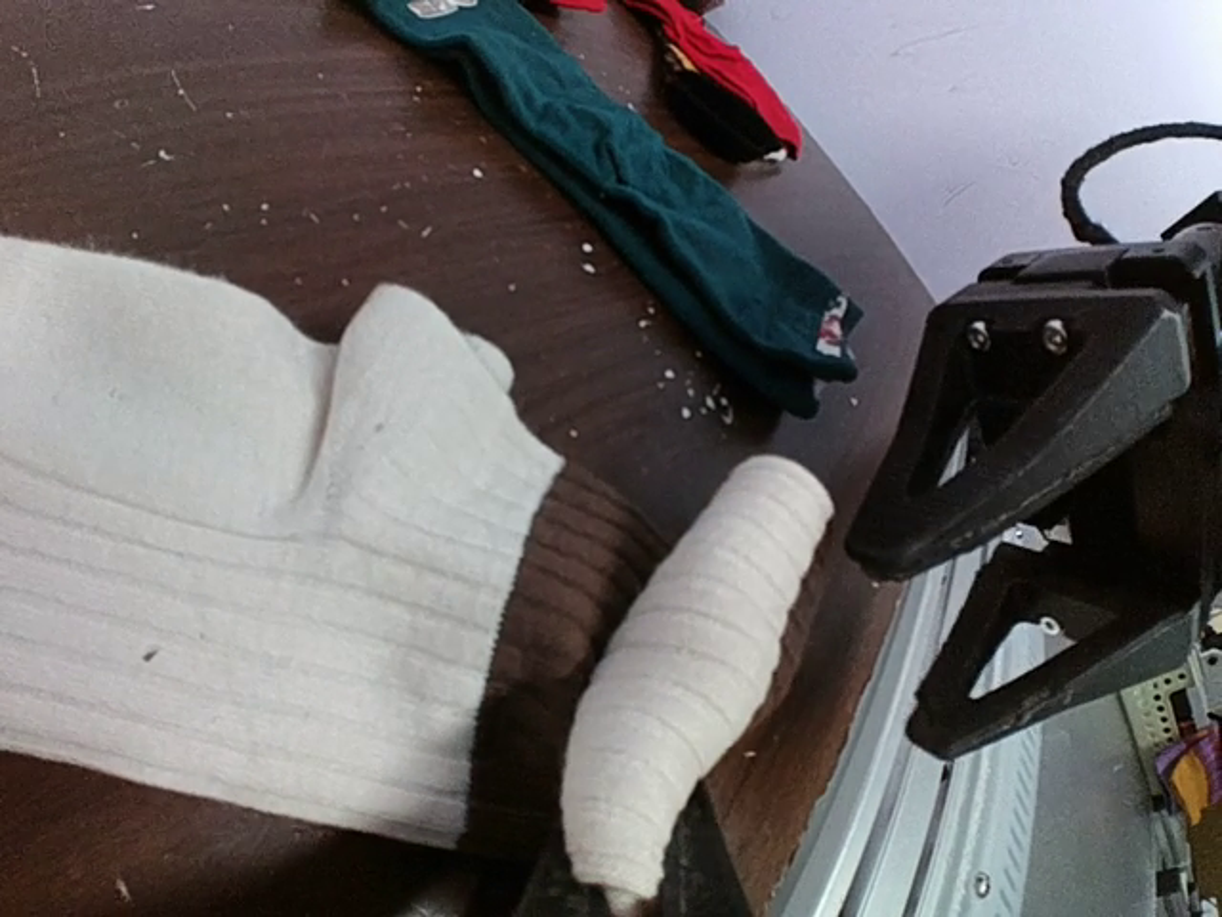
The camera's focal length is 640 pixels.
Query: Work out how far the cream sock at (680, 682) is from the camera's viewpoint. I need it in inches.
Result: 3.4 in
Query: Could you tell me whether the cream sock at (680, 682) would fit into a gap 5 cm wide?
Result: yes
